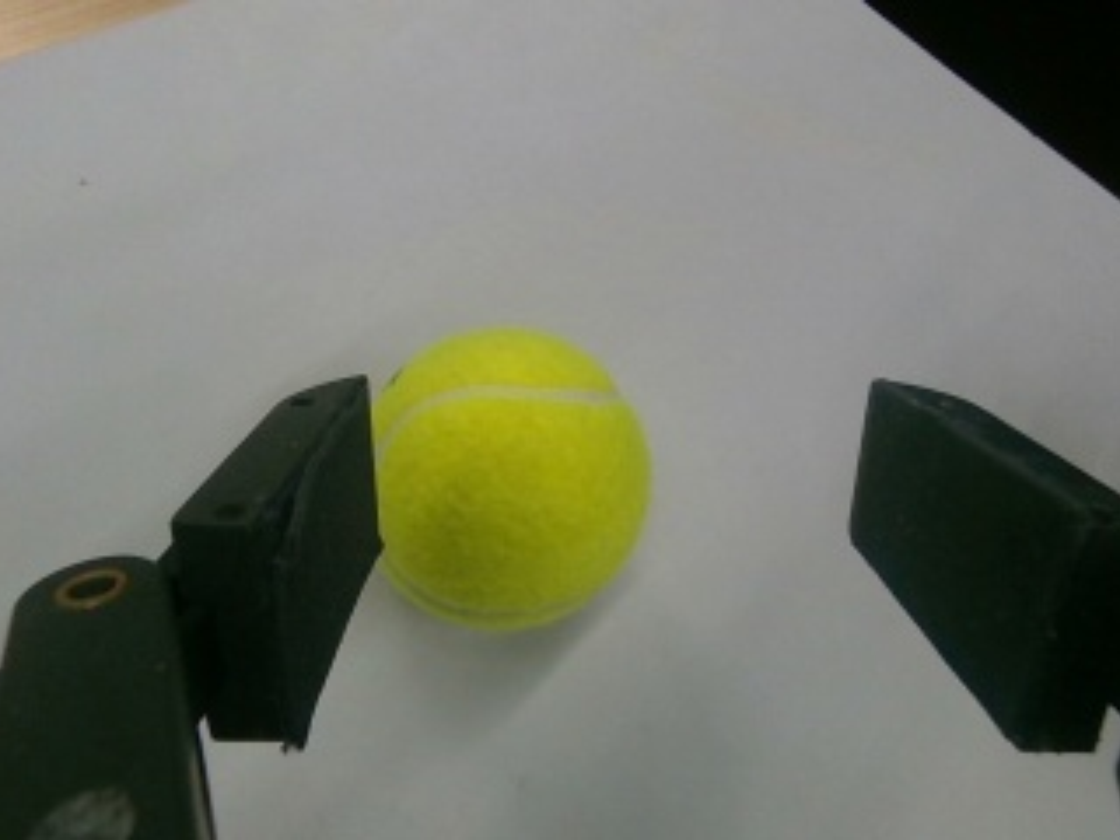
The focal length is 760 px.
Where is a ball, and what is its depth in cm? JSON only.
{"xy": [509, 477], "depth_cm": 14.3}
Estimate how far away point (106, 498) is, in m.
0.18
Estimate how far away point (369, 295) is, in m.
0.23
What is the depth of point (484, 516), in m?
0.14
